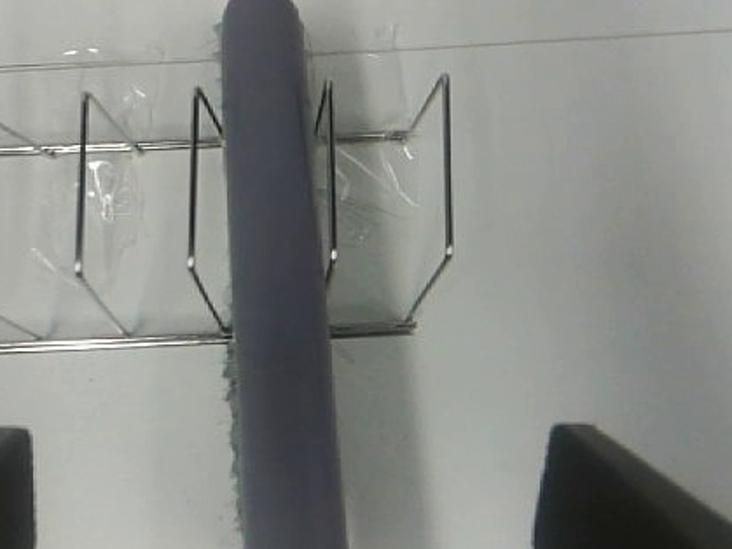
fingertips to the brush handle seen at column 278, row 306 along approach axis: 13 cm
